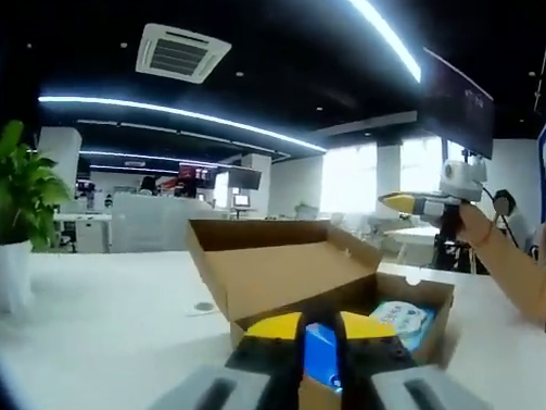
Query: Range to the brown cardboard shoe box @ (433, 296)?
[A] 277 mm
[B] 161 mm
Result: A
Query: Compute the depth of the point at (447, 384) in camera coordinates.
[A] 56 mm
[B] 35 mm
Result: B
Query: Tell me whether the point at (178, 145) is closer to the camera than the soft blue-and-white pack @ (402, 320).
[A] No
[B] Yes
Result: A
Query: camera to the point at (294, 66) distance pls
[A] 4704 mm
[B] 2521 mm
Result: B
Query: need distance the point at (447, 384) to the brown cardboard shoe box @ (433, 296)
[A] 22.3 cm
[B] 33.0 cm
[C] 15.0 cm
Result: B
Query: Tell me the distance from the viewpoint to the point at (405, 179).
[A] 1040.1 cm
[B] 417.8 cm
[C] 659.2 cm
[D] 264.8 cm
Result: B
